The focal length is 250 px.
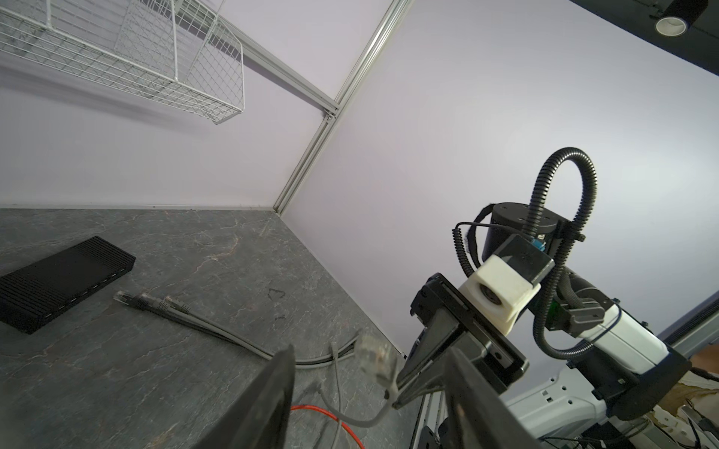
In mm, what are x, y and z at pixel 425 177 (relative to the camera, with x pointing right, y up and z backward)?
(183, 120, -757)

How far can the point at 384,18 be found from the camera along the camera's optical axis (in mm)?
776

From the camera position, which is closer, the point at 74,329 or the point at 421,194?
the point at 74,329

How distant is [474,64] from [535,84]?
0.543 feet

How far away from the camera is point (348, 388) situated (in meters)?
0.52

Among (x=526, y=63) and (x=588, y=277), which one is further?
(x=526, y=63)

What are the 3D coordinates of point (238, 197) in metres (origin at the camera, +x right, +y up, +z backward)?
(-0.383, 0.066, -0.774)

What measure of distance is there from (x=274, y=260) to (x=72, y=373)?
0.41 m

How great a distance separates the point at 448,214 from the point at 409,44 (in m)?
0.50

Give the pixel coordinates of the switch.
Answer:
[62,283]

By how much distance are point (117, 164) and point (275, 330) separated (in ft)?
1.40

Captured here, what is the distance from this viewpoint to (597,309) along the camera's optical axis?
0.28 metres

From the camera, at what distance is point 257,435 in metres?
0.07

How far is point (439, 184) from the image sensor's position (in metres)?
0.74

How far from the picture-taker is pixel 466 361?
3.29 inches

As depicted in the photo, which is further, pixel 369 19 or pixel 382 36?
pixel 382 36

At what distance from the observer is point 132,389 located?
0.32m

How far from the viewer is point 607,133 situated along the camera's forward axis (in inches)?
23.42

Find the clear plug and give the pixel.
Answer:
[375,357]
